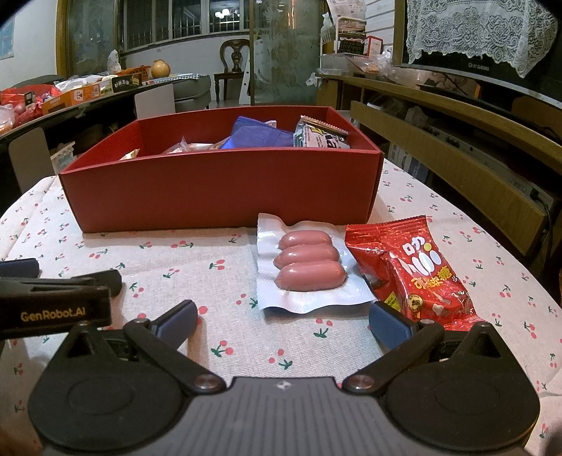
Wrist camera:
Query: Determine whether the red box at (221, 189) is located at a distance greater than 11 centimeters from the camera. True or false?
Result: True.
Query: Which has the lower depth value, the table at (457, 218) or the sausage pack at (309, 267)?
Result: The sausage pack.
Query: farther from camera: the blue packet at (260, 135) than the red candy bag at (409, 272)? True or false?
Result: True.
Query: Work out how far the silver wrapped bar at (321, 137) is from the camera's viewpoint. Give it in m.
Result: 0.222 meters.
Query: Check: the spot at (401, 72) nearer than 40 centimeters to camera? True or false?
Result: False.
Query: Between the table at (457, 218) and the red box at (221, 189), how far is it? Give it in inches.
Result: 9.5 inches.
